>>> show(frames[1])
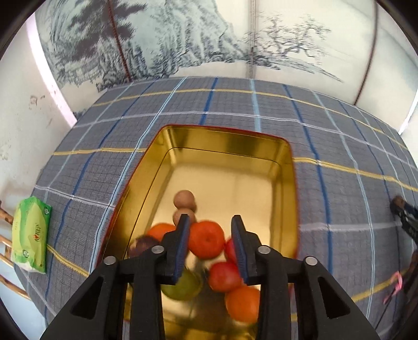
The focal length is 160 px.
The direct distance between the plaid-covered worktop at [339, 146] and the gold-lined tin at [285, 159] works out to 7.1 in.
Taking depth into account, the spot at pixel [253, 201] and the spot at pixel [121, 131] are 11.5 in apart.
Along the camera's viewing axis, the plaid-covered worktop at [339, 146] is 9.6 in out.
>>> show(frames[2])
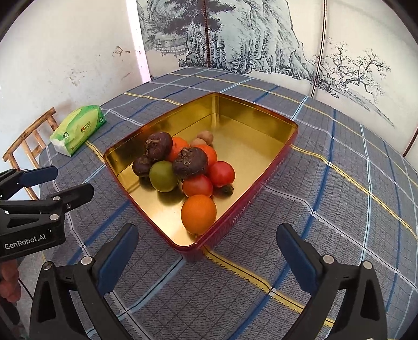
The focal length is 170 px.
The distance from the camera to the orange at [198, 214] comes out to 5.9 in.
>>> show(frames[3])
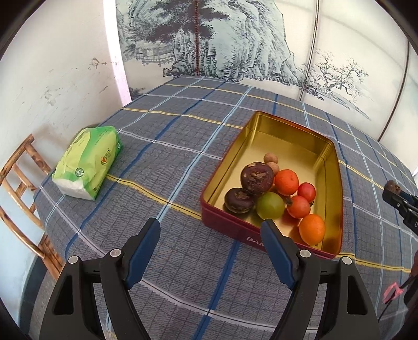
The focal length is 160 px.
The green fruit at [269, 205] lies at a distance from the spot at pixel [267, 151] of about 5.4 in.
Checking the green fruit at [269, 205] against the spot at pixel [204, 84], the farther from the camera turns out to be the spot at pixel [204, 84].
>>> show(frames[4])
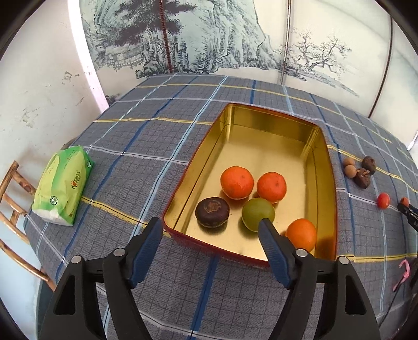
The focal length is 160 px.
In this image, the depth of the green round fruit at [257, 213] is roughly 6.2 in.
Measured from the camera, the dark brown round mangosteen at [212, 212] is 6.7 in away.
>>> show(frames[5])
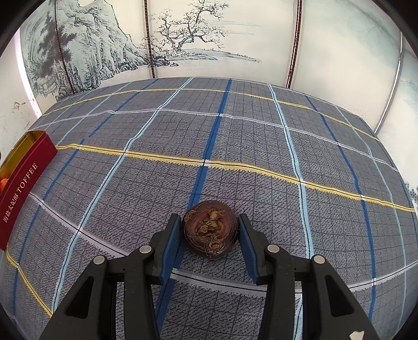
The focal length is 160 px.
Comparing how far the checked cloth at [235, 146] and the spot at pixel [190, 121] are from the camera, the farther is the spot at pixel [190, 121].
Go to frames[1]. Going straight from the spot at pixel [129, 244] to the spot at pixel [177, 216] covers 3.0 in.
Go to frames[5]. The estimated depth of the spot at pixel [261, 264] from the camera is 2.6 in.
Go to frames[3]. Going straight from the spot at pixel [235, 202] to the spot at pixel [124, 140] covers 10.5 in.
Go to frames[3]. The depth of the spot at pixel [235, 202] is 7.5 in.
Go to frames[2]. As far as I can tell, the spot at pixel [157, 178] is 7.4 in from the camera.
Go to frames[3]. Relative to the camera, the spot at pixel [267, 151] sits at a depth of 11.3 in.
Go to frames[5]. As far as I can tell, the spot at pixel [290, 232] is 4.7 in from the camera.
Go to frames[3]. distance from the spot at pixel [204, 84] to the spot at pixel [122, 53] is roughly 24.7 in
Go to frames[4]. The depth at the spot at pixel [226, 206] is 6.9 in.
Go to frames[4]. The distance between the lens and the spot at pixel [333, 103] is 16.1 in.
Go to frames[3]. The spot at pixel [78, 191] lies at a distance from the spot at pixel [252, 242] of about 10.3 in.
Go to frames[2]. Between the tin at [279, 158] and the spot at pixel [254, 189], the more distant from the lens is the tin at [279, 158].
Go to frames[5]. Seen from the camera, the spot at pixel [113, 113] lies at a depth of 10.3 in.
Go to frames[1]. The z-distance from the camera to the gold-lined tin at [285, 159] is 7.6 in.
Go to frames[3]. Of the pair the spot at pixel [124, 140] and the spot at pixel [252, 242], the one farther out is the spot at pixel [124, 140].
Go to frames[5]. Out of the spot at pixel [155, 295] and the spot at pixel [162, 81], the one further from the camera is the spot at pixel [162, 81].
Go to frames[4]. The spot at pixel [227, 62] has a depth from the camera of 21.3 in.
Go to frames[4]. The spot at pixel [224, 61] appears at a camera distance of 21.3 in.
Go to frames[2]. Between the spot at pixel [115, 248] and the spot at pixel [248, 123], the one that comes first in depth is the spot at pixel [115, 248].
